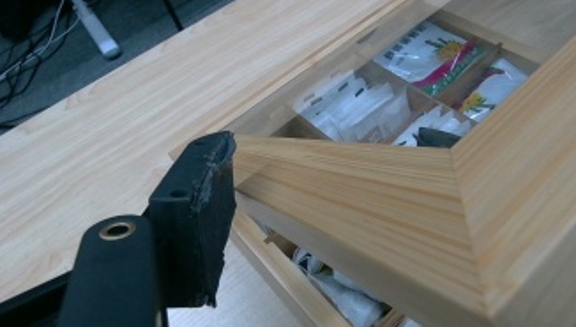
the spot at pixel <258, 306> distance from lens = 255 millimetres.
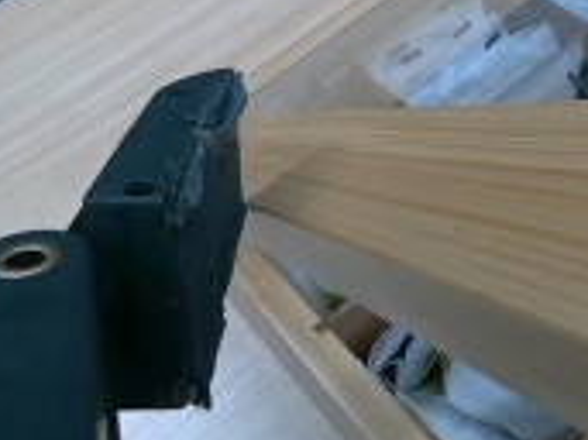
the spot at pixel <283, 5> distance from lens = 390 millimetres.
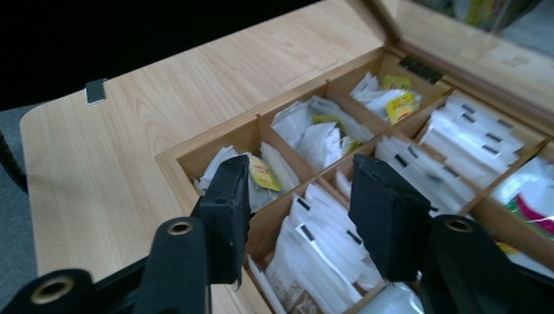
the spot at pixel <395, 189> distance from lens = 70 millimetres.
